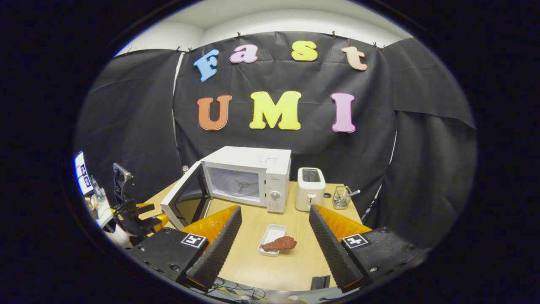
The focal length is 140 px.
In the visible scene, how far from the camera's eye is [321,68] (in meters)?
0.739

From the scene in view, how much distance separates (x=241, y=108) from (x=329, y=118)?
639 mm

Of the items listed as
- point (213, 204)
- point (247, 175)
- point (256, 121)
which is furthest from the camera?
point (256, 121)

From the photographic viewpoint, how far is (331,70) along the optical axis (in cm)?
71.9

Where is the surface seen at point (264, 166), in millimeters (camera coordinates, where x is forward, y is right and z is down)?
(557, -31, 52)

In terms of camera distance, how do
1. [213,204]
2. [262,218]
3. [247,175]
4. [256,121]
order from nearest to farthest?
[262,218], [213,204], [247,175], [256,121]

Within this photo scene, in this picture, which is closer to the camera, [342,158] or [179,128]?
[342,158]

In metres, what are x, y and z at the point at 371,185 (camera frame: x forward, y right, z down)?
(0.879, 0.828, 0.287)

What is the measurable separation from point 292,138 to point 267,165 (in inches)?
17.92

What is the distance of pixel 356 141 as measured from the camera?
82.3 centimetres

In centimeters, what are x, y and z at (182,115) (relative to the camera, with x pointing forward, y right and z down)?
(100.5, -82.1, -41.6)

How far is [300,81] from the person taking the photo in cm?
81.7

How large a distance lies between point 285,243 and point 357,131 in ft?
2.898

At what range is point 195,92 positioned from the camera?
0.926 meters

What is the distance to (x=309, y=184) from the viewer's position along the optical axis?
588mm

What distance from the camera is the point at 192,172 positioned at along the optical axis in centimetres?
49.8

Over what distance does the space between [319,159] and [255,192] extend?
0.529 meters

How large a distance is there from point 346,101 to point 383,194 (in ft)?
2.881

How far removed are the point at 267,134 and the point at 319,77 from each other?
62.5cm

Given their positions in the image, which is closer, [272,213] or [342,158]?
[272,213]

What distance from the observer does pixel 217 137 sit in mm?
1032

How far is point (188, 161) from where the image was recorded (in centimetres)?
113.6

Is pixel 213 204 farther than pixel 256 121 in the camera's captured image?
No
